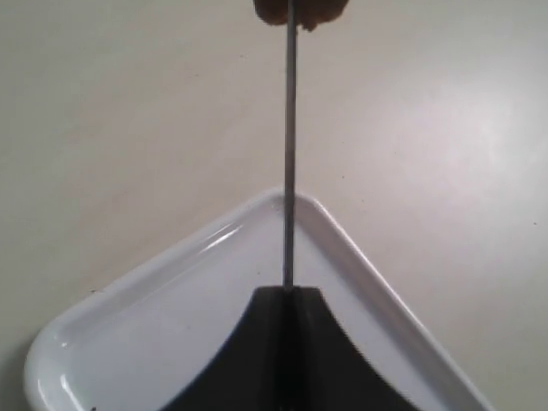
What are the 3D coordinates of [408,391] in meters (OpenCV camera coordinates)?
(0.079, 0.109, 0.292)

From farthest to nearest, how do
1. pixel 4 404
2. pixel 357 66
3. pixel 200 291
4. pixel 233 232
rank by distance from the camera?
pixel 357 66, pixel 233 232, pixel 200 291, pixel 4 404

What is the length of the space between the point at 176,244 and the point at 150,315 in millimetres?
42

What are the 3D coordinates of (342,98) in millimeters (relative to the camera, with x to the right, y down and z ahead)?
(55, -86, 392)

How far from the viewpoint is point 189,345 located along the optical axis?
26.4 cm

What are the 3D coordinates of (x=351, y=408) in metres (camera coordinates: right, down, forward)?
(0.011, 0.028, 0.070)

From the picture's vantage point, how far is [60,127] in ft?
0.98

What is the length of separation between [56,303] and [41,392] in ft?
0.14

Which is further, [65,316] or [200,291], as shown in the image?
[200,291]

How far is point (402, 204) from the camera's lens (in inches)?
14.14

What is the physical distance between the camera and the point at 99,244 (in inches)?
10.82

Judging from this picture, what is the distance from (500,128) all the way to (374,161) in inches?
5.87

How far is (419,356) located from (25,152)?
0.857ft

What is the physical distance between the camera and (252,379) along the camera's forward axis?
3.05 inches

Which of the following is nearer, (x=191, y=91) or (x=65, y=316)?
(x=65, y=316)

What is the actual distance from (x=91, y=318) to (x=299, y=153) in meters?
0.17

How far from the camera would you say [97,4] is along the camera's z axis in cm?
35.3

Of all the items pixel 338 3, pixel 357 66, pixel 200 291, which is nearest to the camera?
pixel 338 3

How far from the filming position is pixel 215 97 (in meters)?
0.35

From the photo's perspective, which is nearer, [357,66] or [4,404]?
[4,404]

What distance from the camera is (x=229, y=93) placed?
35.5 centimetres

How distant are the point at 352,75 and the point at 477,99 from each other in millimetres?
128

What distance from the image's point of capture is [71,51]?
0.33 metres
